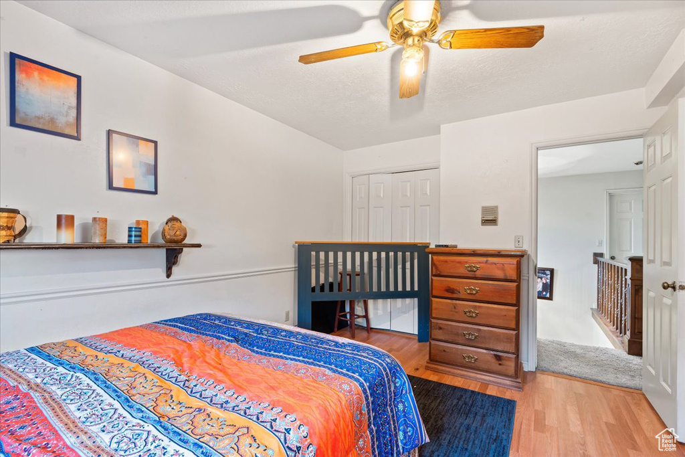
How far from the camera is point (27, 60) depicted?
5.25 ft

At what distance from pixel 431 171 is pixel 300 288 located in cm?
202

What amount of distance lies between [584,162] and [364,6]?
490 cm

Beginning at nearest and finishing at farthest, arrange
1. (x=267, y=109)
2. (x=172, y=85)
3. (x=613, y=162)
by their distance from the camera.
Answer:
(x=172, y=85), (x=267, y=109), (x=613, y=162)

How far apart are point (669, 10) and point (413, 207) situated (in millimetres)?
2489

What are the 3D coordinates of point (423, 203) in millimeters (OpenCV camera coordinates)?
(965, -304, 3670)

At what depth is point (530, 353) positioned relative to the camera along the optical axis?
108 inches

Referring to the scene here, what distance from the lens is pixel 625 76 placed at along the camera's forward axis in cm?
219

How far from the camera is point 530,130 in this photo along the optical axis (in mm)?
2762

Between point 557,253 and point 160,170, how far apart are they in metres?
6.68

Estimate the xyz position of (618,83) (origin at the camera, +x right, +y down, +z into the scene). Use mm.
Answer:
(2065, -1081, 2295)

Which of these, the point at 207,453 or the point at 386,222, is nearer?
the point at 207,453

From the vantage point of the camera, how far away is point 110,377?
109 centimetres

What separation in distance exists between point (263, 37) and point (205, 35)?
0.35 meters

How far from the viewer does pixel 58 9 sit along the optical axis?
1.61 m

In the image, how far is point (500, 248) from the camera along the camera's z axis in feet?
9.41

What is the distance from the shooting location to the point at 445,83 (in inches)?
91.4

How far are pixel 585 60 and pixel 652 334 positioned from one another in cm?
192

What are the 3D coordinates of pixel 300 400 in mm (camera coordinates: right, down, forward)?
(-129, 530, 945)

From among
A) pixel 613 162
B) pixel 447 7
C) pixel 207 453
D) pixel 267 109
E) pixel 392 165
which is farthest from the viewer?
pixel 613 162

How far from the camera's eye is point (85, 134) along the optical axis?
5.96ft

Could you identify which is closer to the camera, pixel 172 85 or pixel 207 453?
pixel 207 453

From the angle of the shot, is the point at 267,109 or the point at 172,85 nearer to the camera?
the point at 172,85
